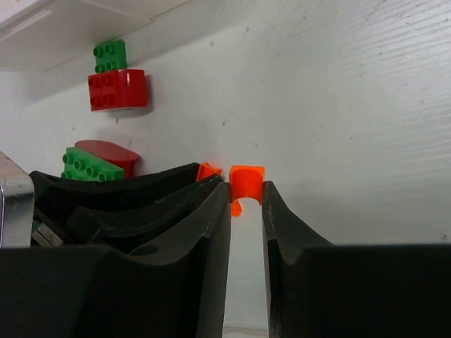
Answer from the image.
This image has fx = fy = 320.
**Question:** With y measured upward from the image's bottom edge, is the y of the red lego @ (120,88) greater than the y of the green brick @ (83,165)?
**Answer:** yes

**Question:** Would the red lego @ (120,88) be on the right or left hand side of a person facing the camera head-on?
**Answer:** right

